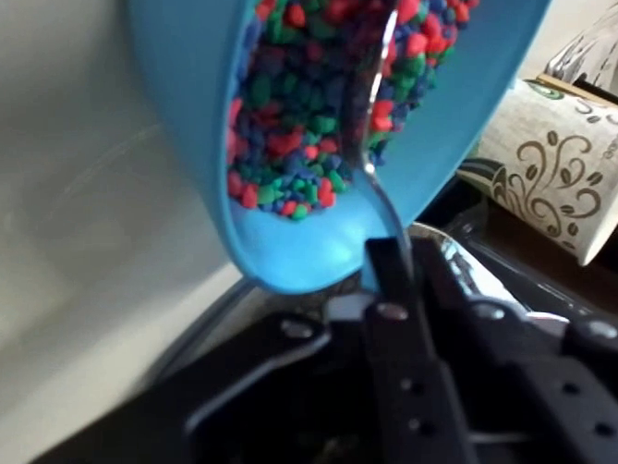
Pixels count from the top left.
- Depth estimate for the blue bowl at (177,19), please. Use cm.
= 14.4
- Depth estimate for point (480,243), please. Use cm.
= 44.8
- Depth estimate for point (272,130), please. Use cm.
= 20.4
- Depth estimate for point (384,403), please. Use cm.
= 9.5
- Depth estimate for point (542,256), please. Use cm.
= 47.0
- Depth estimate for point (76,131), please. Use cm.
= 18.9
